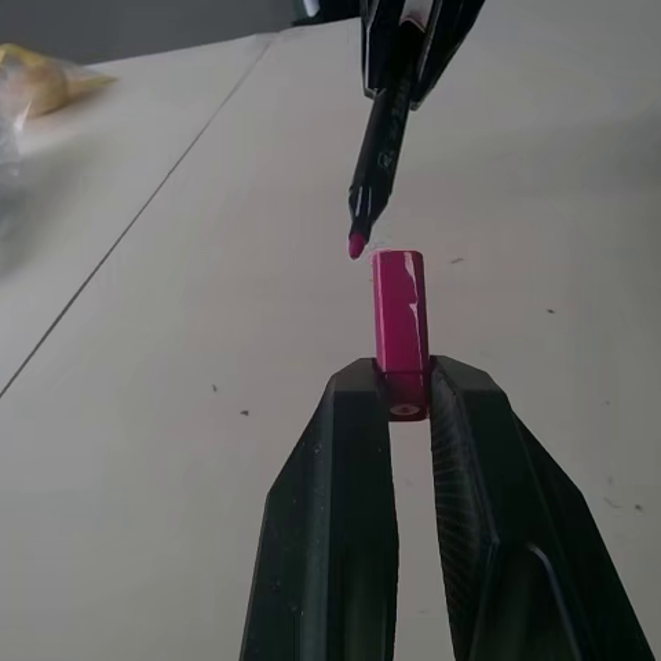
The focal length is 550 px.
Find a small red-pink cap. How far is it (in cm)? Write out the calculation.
Location: (401, 320)
Edge pixels: (396, 250), (406, 421)
Size in the image = sqrt((406 - 396)^2 + (421 - 250)^2) = 171 px
True size ≈ 3.2 cm
Distance from the camera = focal length * true size / size in the image = 550 * 3.2 / 171 = 10.3 cm
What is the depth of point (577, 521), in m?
0.06
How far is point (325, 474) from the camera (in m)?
0.07
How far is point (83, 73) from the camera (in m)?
0.52
